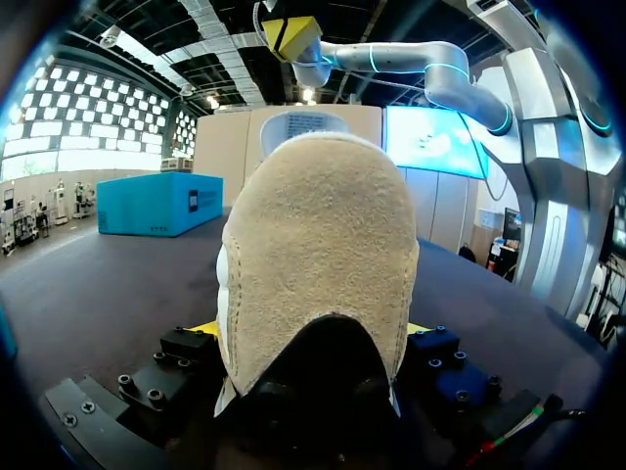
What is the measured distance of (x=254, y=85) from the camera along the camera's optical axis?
4.099 meters

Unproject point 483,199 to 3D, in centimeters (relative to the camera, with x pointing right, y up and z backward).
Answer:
(244.1, 57.5, -213.2)

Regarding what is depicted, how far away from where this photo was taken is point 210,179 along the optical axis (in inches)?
22.29

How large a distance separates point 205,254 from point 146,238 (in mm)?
198

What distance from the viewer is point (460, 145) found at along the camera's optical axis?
1.392 metres

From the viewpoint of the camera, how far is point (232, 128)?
7.234 ft

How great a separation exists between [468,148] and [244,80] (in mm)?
5001

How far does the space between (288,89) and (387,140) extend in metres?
4.885

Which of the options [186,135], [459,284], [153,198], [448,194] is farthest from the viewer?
[186,135]

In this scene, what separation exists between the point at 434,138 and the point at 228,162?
7.670ft

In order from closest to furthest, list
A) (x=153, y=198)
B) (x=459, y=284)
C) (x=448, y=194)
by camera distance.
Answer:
(x=459, y=284), (x=153, y=198), (x=448, y=194)

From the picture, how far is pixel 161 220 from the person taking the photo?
1.193 feet

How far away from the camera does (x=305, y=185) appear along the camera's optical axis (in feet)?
0.174

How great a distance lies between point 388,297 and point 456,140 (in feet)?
6.905

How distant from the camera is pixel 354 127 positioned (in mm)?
1984

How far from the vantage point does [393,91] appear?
388.8cm

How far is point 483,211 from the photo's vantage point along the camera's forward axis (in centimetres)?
213.8

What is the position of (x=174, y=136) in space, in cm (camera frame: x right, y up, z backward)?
(-410.1, 310.0, -464.6)

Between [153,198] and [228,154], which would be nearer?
[153,198]

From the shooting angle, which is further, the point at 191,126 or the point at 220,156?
the point at 191,126

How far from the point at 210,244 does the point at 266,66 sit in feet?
18.954

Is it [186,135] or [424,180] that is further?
[186,135]

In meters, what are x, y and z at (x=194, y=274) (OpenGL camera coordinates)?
(-0.148, -0.044, -0.229)
